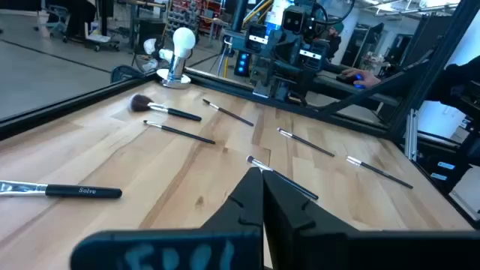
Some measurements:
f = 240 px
1. Depth reading at the silver ferrule @ (12,188)? No need to be exact. Tell me briefly.
Estimated at 22 centimeters.
2. Which way is the silver ferrule @ (12,188) from the fingertips, left or right, and how far? No need to be exact. Tell me briefly.
For the silver ferrule @ (12,188): 22 centimeters to the left.
3. The distance from the gripper fingertips to the brush @ (142,104) is what? No need to be exact. Tell me briefly.
Approximately 32 centimeters.
4. Tell me the up/down offset of the silver ferrule @ (12,188) relative to the end effector's line of sight in the wrist image. No need to be exact. Answer in a sentence.
It's 6 centimeters down.
